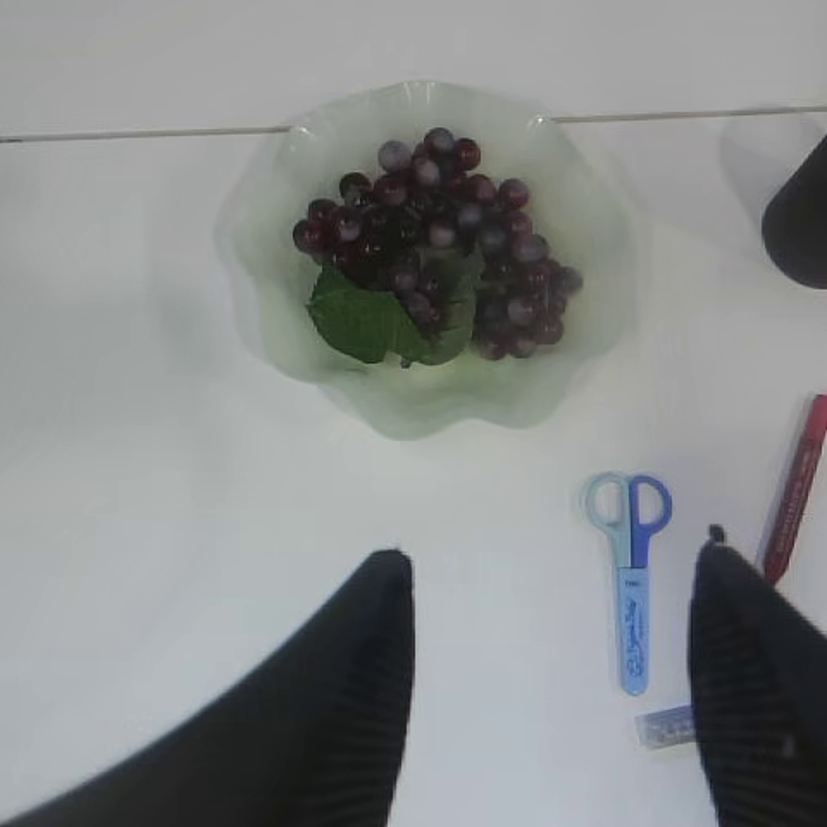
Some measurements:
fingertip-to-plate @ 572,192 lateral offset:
0.6 in to the right
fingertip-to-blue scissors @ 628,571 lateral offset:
1.9 in to the right
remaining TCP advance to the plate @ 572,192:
16.4 in
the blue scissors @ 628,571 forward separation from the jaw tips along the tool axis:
12.4 in
